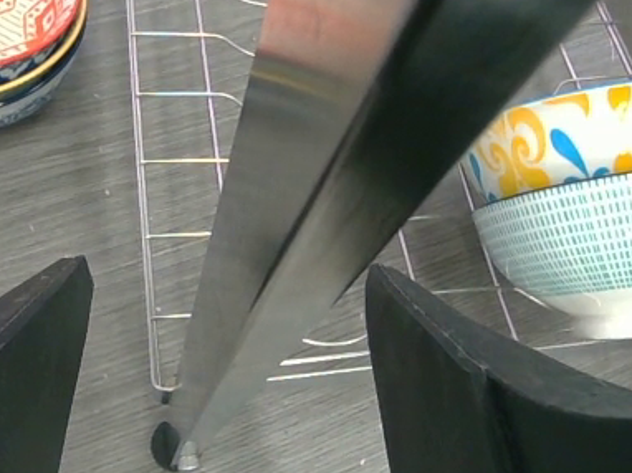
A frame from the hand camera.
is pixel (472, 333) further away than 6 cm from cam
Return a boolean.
true

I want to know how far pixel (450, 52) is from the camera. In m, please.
Roughly 0.062 m from the viewpoint.

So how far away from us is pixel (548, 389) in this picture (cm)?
I'd say 8.2 cm.

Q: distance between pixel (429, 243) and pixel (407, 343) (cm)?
roughly 25.1 cm

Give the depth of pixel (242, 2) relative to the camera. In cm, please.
It's about 40.8 cm away.

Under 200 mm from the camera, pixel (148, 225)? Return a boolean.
false

